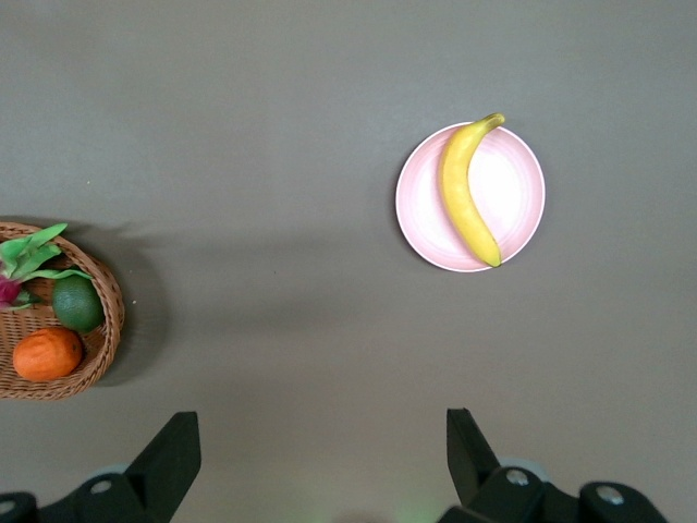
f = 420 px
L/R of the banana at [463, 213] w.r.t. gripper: Right.
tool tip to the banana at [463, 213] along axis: 0.385 m.
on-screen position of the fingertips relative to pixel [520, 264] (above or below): Below.
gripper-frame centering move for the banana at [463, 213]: 0.158 m to the right / 0.080 m up.
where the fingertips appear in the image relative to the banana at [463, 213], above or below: Below.
